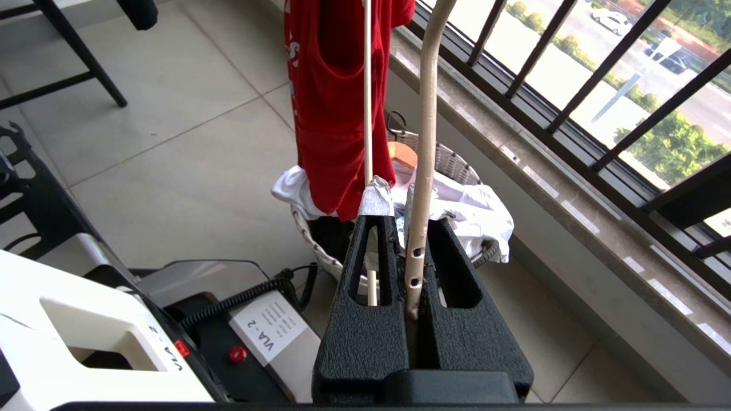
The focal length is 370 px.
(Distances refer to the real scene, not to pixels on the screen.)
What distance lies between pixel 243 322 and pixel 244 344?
37mm

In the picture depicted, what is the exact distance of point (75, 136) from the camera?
1.05m

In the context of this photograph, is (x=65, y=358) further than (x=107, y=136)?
No

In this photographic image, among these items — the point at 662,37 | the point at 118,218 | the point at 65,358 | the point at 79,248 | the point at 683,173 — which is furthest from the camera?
the point at 118,218

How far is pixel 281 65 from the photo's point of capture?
127.7cm

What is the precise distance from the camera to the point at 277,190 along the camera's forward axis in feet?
2.19

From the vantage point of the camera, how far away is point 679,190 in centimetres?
69.6

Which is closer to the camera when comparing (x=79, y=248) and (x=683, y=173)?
(x=79, y=248)

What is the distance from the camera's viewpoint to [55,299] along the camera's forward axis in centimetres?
26.0

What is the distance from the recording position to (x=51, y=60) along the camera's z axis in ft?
3.83

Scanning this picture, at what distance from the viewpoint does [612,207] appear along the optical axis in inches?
31.99

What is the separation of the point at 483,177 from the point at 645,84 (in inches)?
14.83

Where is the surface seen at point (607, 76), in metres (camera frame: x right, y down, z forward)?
(0.467, -0.251, 0.725)

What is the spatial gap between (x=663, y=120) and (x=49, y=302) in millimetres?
916

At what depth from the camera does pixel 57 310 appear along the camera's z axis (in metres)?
0.27

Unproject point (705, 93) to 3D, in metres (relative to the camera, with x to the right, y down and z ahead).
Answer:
(0.570, -0.188, 0.628)

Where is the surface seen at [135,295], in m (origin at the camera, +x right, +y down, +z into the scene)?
(-0.258, 0.100, 0.408)

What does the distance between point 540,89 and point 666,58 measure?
0.813ft

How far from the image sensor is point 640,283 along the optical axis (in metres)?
0.75

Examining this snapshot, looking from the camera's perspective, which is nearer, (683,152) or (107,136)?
(683,152)

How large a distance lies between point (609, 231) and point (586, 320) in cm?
28.9

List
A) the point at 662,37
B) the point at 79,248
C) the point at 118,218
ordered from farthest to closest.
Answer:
the point at 118,218 > the point at 662,37 > the point at 79,248

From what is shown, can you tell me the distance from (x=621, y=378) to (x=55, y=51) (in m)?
1.88
